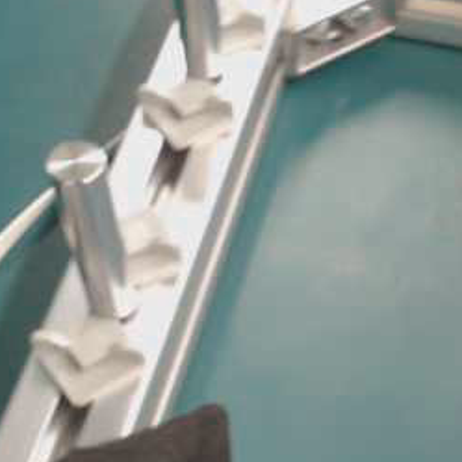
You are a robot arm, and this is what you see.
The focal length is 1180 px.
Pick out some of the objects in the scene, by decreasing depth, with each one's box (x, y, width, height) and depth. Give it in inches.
- white plastic clip: [137, 80, 97, 70]; 12.5 in
- white plastic clip: [121, 208, 61, 81]; 11.6 in
- white plastic clip: [32, 315, 113, 93]; 10.8 in
- silver metal peg: [46, 141, 89, 178]; 9.6 in

